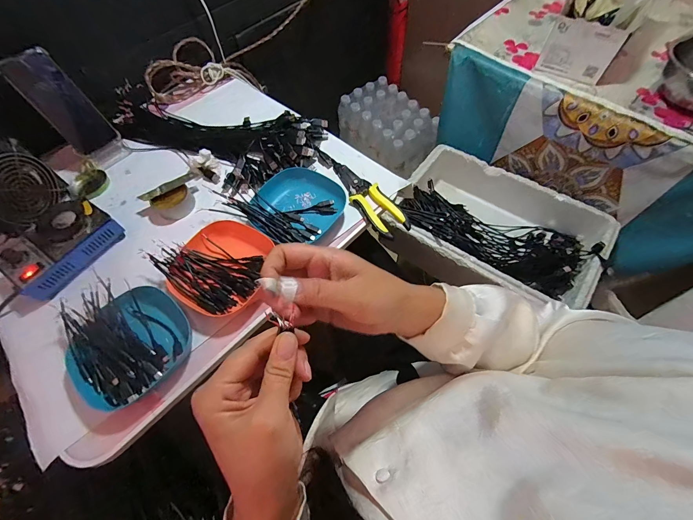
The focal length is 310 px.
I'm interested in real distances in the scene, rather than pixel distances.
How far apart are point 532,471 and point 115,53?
90.3 centimetres

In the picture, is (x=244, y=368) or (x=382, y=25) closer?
(x=244, y=368)

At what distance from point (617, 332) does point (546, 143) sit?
548 mm

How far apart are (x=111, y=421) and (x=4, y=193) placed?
39.2cm

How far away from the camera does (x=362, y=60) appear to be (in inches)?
42.82

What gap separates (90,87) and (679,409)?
914 millimetres

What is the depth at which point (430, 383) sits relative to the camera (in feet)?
1.15

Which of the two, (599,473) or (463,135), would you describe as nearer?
(599,473)

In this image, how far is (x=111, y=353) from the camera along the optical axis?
0.40m

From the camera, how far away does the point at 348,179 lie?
53.6 centimetres

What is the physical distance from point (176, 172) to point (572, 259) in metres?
0.82

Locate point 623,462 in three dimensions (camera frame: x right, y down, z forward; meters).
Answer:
(0.151, 0.110, 0.172)

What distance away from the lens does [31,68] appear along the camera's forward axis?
519mm

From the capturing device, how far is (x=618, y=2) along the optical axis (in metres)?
0.61

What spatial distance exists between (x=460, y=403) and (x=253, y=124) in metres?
0.60

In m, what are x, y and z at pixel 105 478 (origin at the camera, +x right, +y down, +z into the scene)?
(-0.336, 0.303, 0.435)

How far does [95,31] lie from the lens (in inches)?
23.35

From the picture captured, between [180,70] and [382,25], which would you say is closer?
[180,70]

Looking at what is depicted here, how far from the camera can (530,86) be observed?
62.8cm

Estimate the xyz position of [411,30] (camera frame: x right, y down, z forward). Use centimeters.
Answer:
(21.0, -74.4, 102.0)

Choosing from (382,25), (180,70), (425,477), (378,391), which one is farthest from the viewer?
(382,25)

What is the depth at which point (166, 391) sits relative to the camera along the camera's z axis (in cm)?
39.0

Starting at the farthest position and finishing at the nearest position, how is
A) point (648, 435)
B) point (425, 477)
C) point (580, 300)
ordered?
point (580, 300) > point (425, 477) > point (648, 435)
